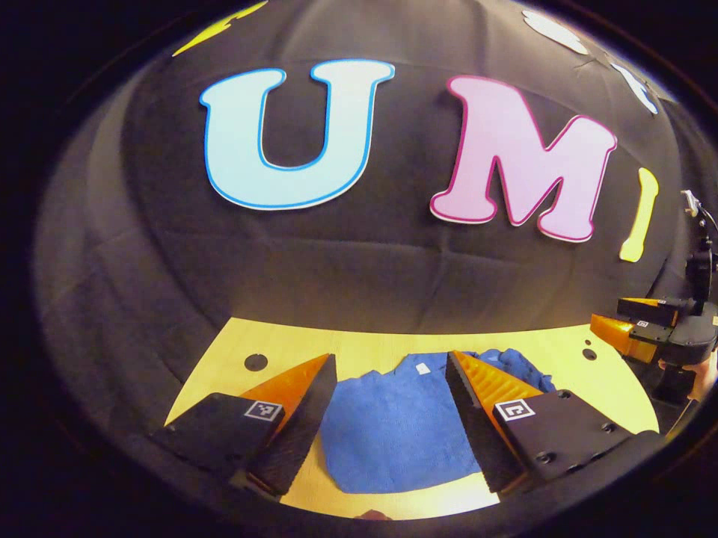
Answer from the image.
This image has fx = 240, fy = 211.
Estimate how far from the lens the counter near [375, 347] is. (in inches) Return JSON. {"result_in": 19.6}
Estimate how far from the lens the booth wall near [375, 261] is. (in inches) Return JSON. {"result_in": 17.0}
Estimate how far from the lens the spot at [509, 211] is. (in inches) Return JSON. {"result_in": 13.0}
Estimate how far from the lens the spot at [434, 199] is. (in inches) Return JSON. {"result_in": 13.5}
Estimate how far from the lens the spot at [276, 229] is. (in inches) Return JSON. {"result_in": 16.2}
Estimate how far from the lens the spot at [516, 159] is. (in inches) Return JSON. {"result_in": 11.0}
